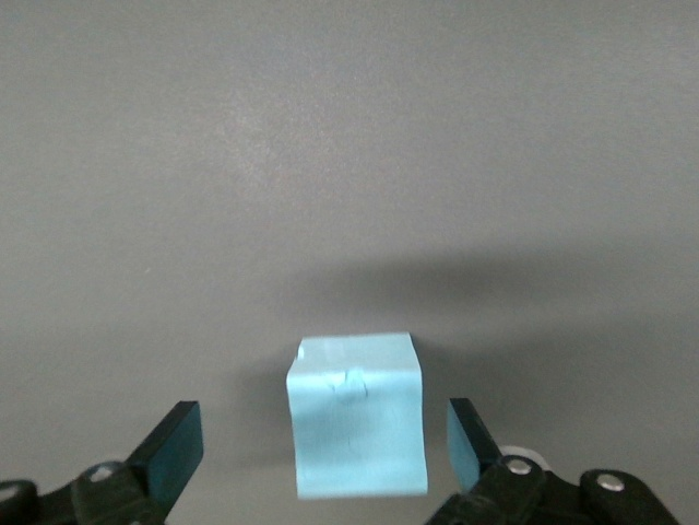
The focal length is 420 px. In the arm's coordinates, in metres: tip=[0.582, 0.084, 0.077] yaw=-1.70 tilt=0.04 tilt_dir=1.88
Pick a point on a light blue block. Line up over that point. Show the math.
Light blue block: pixel (353, 385)
Going straight down, the gripper lands at: (330, 407)
Gap right in the image ≈ 0.010 m
Gap up in the image ≈ 0.010 m
Image right, in the arm's axes = (cos(yaw), sin(yaw)) = (cos(-1.70), sin(-1.70)) = (-0.129, -0.992)
Image up, in the arm's axes = (-sin(yaw), cos(yaw)) = (0.992, -0.129)
Move = gap right × image right + gap up × image up = 0.010 × (-0.129, -0.992) + 0.010 × (0.992, -0.129) = (0.009, -0.011) m
New position = tip + move = (0.582, 0.084) + (0.009, -0.011) = (0.591, 0.073) m
Distance to move = √(0.009² + (-0.011)²) = 0.014 m
Lined up to begin with (within 0.02 m)? 0.014 < 0.02, so yes
